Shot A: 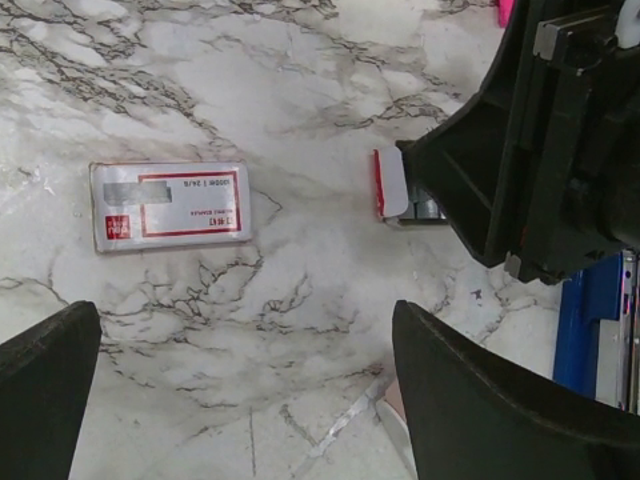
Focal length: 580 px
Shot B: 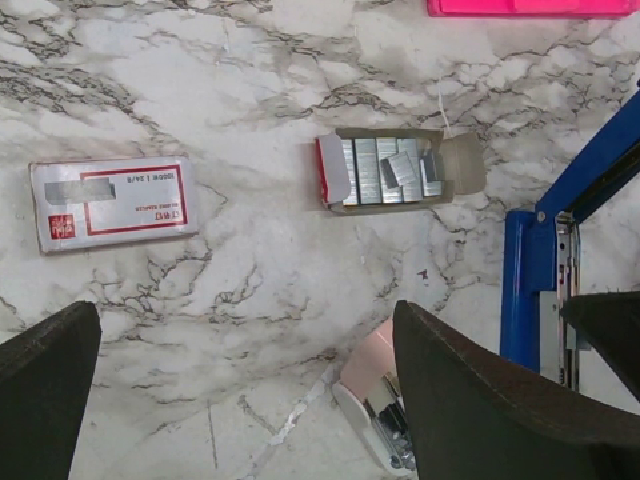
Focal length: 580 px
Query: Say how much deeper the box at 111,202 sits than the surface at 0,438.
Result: 15.1 cm
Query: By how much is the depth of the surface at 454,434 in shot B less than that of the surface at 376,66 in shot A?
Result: 19.7 cm
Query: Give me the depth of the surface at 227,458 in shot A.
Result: 26.5 cm
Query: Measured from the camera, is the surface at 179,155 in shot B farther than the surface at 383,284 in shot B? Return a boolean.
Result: false
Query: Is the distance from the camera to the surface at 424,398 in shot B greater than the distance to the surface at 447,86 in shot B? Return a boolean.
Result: false
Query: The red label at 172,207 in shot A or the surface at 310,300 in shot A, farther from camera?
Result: the surface at 310,300 in shot A
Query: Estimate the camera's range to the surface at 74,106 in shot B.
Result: 25.2 cm
